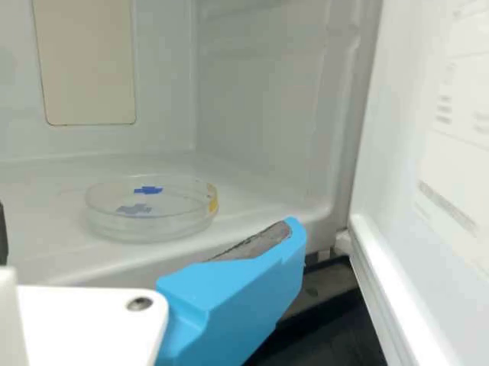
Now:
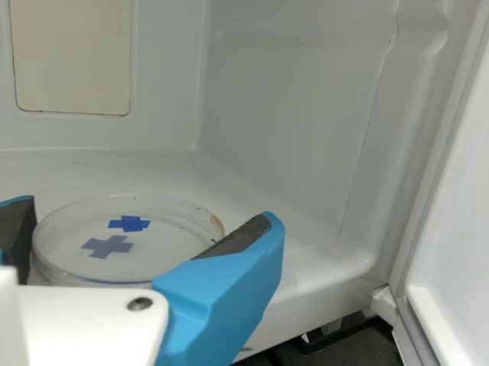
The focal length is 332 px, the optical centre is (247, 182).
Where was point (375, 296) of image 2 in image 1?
[337, 237]
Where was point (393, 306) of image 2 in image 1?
[349, 240]
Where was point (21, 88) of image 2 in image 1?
[49, 107]
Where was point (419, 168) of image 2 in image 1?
[353, 134]
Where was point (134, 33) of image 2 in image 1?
[136, 55]
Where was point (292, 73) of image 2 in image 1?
[263, 75]
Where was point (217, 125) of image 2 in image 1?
[210, 124]
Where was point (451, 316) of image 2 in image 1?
[373, 229]
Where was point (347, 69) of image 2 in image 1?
[300, 68]
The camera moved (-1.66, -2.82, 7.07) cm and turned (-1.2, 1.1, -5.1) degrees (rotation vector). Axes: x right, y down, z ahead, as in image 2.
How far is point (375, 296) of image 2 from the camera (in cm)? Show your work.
In image 1: (337, 237)
Lens distortion: small
Without the rotation = (337, 237) rotated by (1.2, -1.1, 5.1) degrees = (325, 237)
Parallax in y = 237 - 296 = -59 px
Pixels from centre = 237 - 182 = 55 px
Depth = (focal length × move down - pixels from centre × move ahead) / parallax = (332 × (-2.82) - 55 × 7.07) / (-59) = (-936.24 - 388.85) / (-59) = -1325.09 / (-59) = 22.5 cm
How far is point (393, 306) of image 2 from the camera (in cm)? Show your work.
In image 1: (349, 240)
Lens distortion: small
Without the rotation = (349, 240) rotated by (1.2, -1.1, 5.1) degrees = (337, 241)
Parallax in y = 241 - 306 = -65 px
Pixels from centre = 241 - 182 = 59 px
Depth = (focal length × move down - pixels from centre × move ahead) / parallax = (332 × (-2.82) - 59 × 7.07) / (-65) = (-936.24 - 417.13) / (-65) = -1353.37 / (-65) = 20.8 cm
